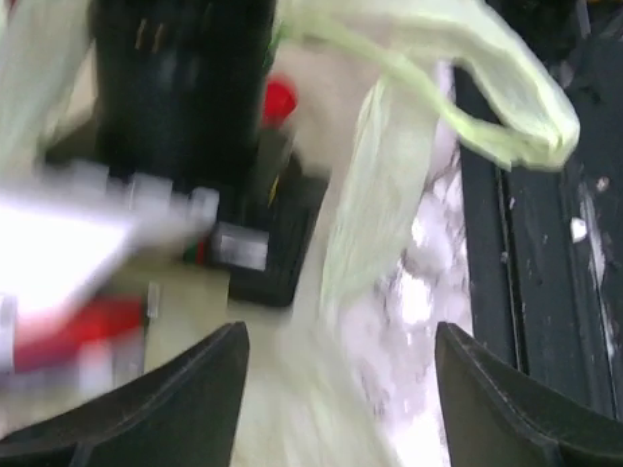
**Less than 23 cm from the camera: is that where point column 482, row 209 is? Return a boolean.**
false

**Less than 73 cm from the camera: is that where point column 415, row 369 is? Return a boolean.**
true

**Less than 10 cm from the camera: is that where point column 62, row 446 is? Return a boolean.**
true

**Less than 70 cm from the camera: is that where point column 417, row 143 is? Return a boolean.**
true

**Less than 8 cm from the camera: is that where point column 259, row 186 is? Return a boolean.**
false

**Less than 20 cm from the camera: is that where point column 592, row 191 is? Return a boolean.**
false

